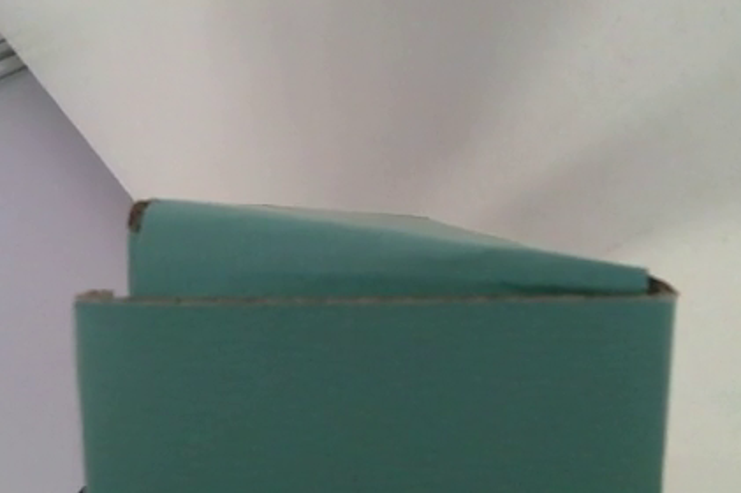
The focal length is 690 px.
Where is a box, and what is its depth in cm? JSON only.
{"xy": [372, 481], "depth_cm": 5.0}
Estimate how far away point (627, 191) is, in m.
0.25
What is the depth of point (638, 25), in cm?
21.0
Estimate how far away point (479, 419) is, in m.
0.05
